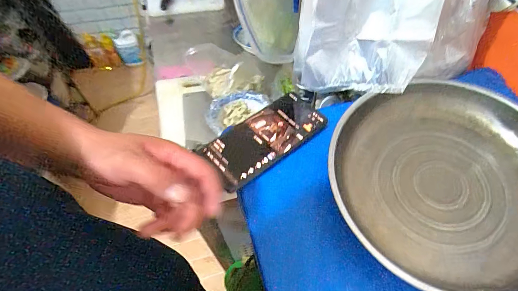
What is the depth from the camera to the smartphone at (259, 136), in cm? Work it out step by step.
Edge pixels: (215, 168), (310, 104)
Physical size parallel to the image plane: about 14.7 cm
Size in the image = sqrt((310 - 215)^2 + (168 - 104)^2) = 115 px
Focal length: about 290 px
Distance from the camera = focal length * physical size / size in the image = 290 * 14.7 / 115 = 37.1 cm
